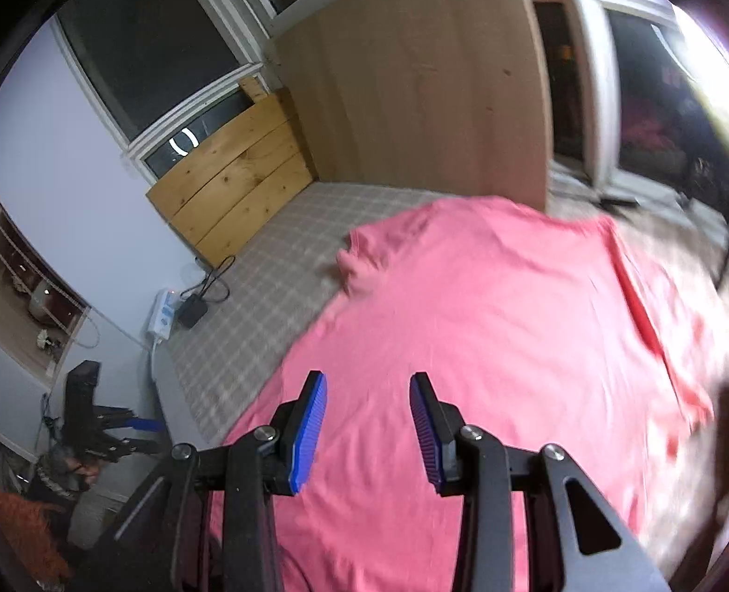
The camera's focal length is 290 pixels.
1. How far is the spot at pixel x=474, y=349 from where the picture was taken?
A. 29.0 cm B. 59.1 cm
A. 29.0 cm
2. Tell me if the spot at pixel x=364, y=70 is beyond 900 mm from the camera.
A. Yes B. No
B. No
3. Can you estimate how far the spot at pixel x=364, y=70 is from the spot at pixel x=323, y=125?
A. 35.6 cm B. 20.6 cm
B. 20.6 cm
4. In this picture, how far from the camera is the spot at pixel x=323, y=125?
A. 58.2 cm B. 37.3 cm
A. 58.2 cm
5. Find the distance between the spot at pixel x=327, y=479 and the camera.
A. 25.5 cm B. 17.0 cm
A. 25.5 cm
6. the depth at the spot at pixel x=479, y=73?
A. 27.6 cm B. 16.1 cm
A. 27.6 cm
